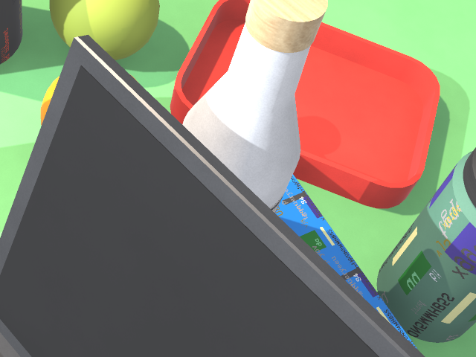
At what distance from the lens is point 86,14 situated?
518 millimetres

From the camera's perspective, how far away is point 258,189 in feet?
1.183

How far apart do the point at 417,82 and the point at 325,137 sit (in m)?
0.101

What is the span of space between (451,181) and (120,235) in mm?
184

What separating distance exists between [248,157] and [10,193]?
208 millimetres

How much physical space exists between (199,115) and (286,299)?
0.106 metres

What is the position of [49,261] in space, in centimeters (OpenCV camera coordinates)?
(-9.3, 4.1, 37.7)

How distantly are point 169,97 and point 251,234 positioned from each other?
28.8 cm

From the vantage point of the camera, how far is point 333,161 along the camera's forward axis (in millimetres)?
559

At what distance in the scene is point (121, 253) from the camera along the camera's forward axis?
13.51 inches

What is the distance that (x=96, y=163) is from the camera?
0.336 meters

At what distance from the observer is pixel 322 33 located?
611 mm

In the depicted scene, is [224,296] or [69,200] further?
[69,200]

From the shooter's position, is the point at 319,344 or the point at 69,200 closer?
the point at 319,344

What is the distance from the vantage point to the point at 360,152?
569 mm

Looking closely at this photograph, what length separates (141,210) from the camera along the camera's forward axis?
327mm

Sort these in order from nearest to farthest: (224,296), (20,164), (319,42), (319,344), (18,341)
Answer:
1. (319,344)
2. (224,296)
3. (18,341)
4. (20,164)
5. (319,42)

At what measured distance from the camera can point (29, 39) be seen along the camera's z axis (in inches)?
22.41

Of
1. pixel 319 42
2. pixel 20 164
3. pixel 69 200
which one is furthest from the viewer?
pixel 319 42

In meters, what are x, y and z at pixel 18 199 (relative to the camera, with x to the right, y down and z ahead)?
(-0.109, 0.011, 0.379)

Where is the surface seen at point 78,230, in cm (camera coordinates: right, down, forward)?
(-7.4, 2.4, 35.7)

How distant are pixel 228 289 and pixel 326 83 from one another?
1.068 feet
